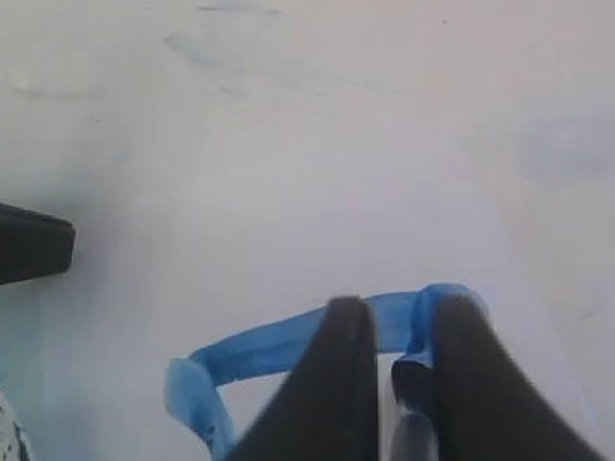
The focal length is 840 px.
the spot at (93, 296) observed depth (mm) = 413
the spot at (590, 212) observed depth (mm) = 361
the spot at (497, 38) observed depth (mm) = 431
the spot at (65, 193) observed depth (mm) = 455
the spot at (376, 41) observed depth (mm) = 455
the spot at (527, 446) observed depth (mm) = 81
